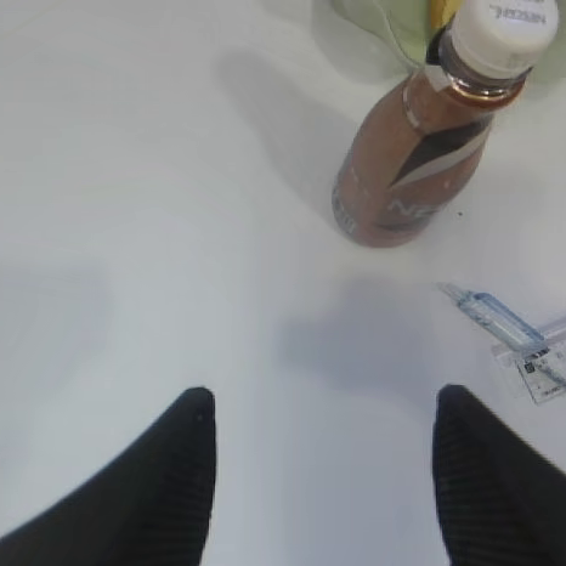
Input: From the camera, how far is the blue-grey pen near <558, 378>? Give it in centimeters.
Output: Roughly 32.7 centimetres
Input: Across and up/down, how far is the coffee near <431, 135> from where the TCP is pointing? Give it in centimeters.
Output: Right 4.3 centimetres, then up 3.8 centimetres
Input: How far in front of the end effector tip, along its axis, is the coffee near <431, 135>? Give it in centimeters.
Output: Roughly 14.1 centimetres
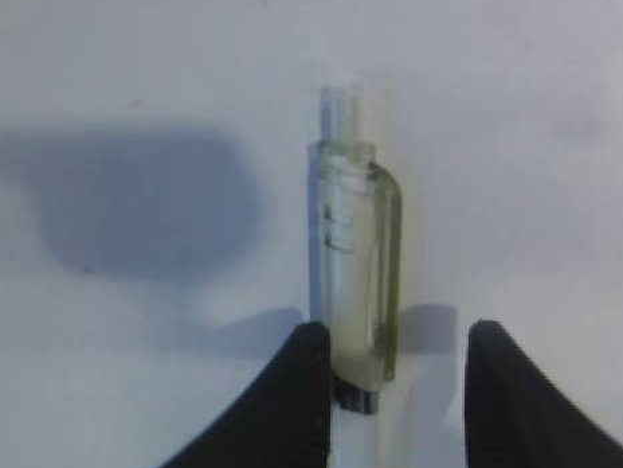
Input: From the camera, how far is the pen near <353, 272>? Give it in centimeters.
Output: Roughly 12.1 centimetres
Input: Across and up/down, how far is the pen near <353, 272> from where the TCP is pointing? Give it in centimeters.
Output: Left 0.8 centimetres, then up 1.7 centimetres
